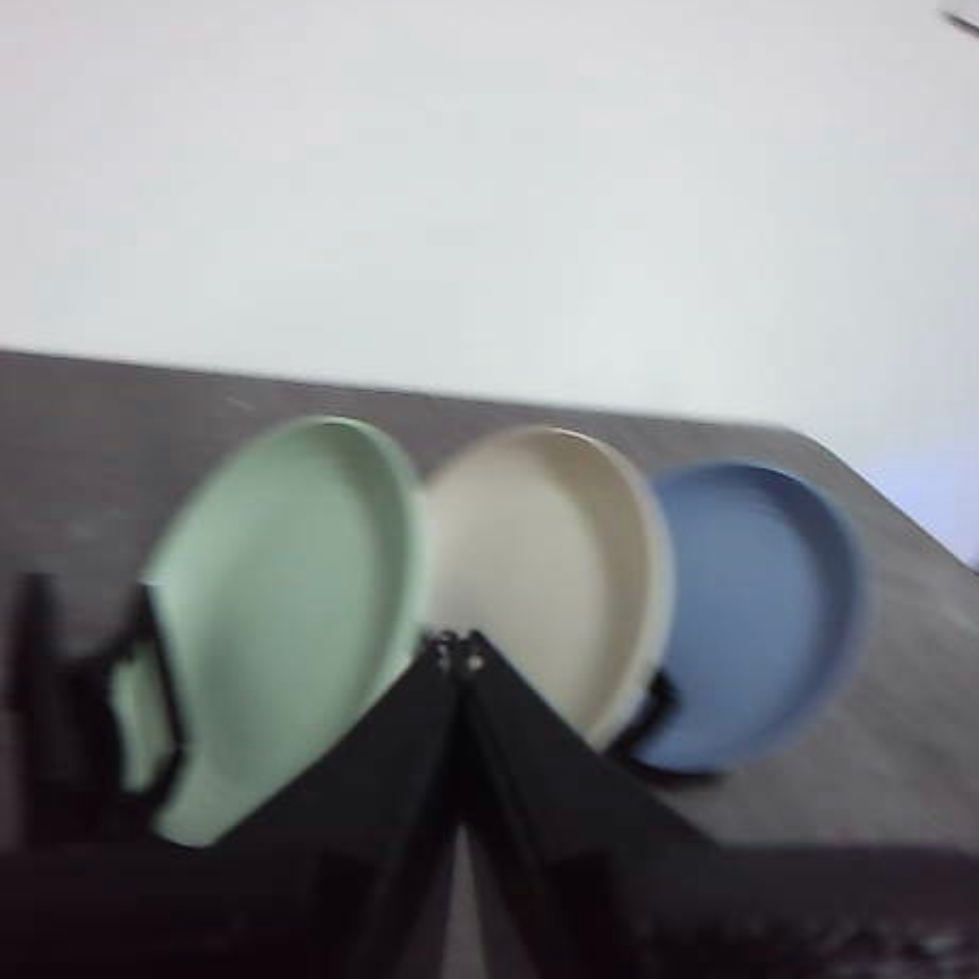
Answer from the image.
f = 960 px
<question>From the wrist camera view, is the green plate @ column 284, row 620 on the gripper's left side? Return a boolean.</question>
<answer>true</answer>
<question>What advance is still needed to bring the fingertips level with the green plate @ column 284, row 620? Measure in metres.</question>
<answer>about 0.295 m</answer>
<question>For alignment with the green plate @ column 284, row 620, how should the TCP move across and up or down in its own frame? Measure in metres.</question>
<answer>left by 0.084 m and down by 0.159 m</answer>
